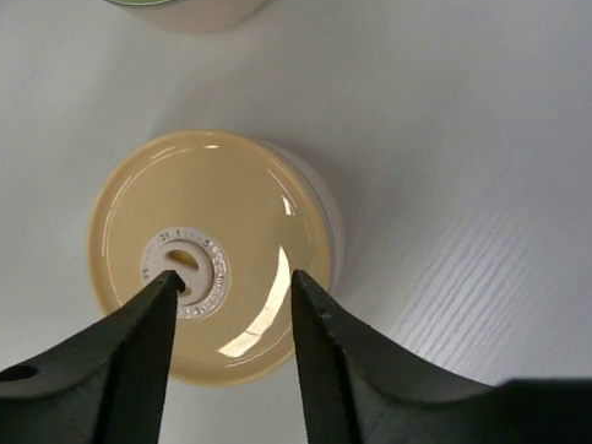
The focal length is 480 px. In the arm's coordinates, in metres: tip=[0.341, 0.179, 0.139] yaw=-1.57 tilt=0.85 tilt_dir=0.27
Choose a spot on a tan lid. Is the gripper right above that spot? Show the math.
Tan lid: at (210, 206)
Going straight down, the gripper lands at: (273, 251)
Error right in the image ≈ -0.029 m
Error up in the image ≈ 0.019 m
Image right, in the arm's axes = (cos(yaw), sin(yaw)) = (cos(-1.57), sin(-1.57)) = (0.001, -1.000)
Image up, in the arm's axes = (-sin(yaw), cos(yaw)) = (1.000, 0.001)
Move = error right * image right + error up * image up = -0.029 * (0.001, -1.000) + 0.019 * (1.000, 0.001) = (0.019, 0.029) m
Target = tip + move = (0.341, 0.179) + (0.019, 0.029) = (0.360, 0.208) m
Length of the move = sqrt(0.019^2 + 0.029^2) = 0.035 m
Lined up (within 0.02 m)? 0.035 >= 0.02, so no
